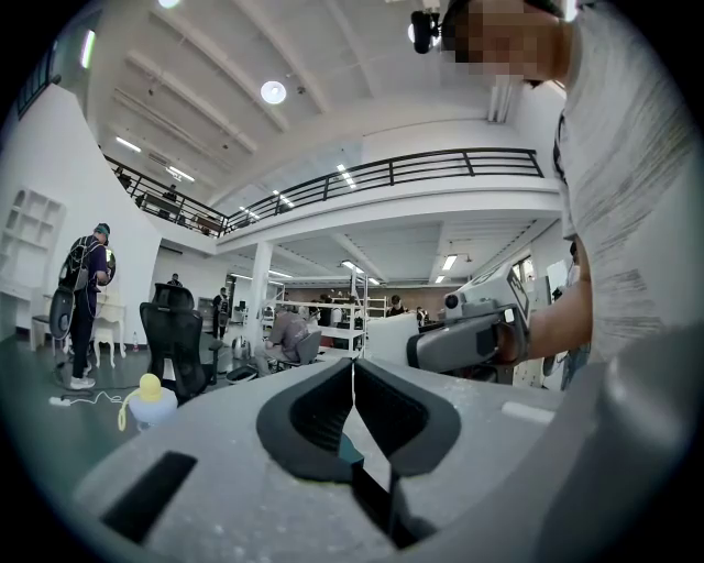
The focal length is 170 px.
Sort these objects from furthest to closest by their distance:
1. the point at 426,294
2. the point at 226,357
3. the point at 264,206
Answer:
the point at 426,294, the point at 264,206, the point at 226,357

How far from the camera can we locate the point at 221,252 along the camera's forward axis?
4067 mm

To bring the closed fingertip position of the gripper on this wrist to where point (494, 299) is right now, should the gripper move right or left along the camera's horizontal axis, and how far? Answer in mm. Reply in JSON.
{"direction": "right", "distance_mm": 141}

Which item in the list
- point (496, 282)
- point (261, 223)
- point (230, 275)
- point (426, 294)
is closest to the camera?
point (496, 282)

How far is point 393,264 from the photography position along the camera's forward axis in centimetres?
534.3

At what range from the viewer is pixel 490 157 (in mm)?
1951

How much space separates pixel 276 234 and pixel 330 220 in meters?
1.30

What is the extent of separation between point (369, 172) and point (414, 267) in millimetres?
3603

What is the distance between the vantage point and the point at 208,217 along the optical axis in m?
3.97

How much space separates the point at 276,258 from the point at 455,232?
4.87 metres

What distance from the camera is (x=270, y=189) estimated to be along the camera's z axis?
5954 millimetres

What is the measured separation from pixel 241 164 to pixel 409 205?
655.0cm

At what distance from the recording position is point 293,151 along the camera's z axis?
3.87m

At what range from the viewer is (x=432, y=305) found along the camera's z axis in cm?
637.1

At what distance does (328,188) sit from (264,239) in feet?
5.71

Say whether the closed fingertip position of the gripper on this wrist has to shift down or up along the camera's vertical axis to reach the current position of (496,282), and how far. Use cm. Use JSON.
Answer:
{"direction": "up", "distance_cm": 5.0}

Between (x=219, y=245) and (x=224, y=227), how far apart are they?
74.7 centimetres

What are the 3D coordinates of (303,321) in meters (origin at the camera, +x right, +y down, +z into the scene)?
(-0.646, 0.557, 2.054)

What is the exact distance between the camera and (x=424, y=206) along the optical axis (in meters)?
2.10

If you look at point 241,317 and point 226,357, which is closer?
point 226,357

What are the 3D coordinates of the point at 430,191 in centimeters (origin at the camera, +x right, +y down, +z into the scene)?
(108.5, -121.8, 204.9)

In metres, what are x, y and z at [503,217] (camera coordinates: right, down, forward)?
(2.156, -0.885, 1.822)

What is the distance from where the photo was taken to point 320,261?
211.61 inches

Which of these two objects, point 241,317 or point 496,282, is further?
point 241,317

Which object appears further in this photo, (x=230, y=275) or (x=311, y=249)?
(x=230, y=275)

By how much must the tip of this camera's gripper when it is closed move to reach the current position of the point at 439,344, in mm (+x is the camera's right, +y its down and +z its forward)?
(56, -4, 1)

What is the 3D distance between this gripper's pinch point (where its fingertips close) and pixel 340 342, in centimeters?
329.0
